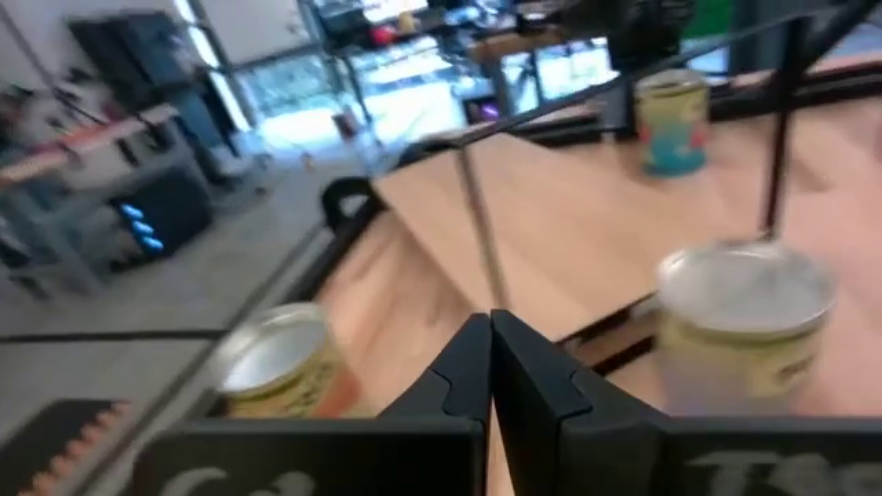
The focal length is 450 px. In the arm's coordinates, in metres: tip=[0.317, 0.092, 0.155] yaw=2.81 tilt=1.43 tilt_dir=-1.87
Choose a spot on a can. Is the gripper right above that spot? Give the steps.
Can: pixel (746, 291)
Spot straight below the gripper: below the image
Gap right in the image ≈ 0.110 m
Gap up in the image ≈ 0.079 m
Image right, in the arm's axes = (cos(yaw), sin(yaw)) = (cos(2.81), sin(2.81)) = (-0.946, 0.326)
Image up, in the arm's axes = (-sin(yaw), cos(yaw)) = (-0.326, -0.946)
Move = gap right * image right + gap up * image up = 0.110 * (-0.946, 0.326) + 0.079 * (-0.326, -0.946) = (-0.130, -0.039) m
Goal = tip + move = (0.317, 0.092) + (-0.130, -0.039) = (0.187, 0.053) m
Length of the move = sqrt((-0.130)^2 + (-0.039)^2) = 0.136 m
Lined up (within 0.02 m)? 0.136 >= 0.02, so no
